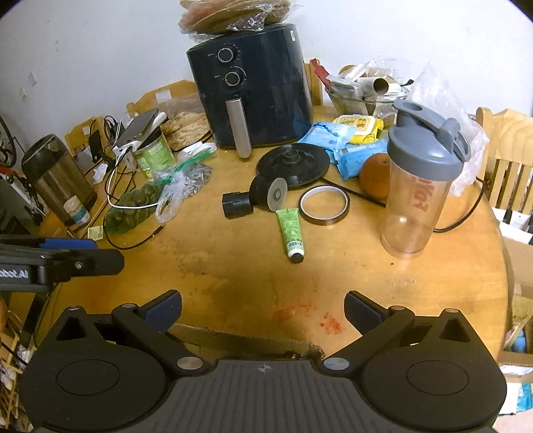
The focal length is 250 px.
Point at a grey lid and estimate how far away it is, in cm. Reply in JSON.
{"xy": [428, 145], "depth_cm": 18.3}
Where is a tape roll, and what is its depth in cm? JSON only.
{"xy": [324, 188], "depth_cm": 41.9}
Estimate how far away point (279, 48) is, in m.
0.371
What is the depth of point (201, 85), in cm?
42.8
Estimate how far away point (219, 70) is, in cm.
39.8
